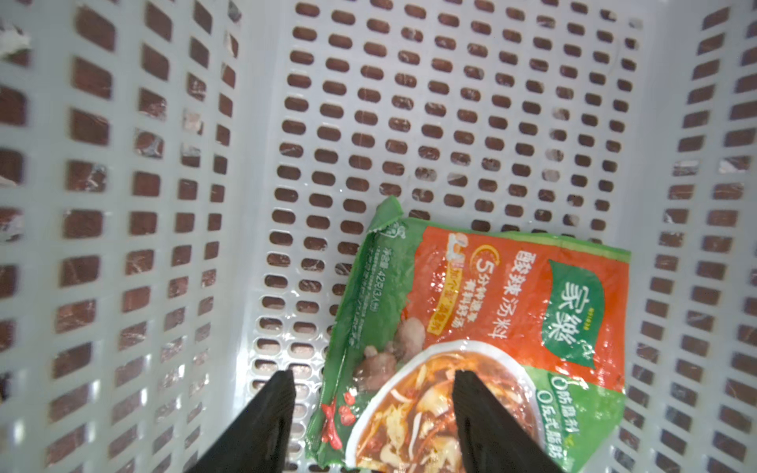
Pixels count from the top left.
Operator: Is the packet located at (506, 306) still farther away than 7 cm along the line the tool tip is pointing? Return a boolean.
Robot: false
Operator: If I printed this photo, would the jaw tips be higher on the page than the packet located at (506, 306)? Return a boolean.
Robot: false
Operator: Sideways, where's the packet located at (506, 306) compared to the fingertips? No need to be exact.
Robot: right: 3 in
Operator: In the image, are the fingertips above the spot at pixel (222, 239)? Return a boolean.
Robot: false
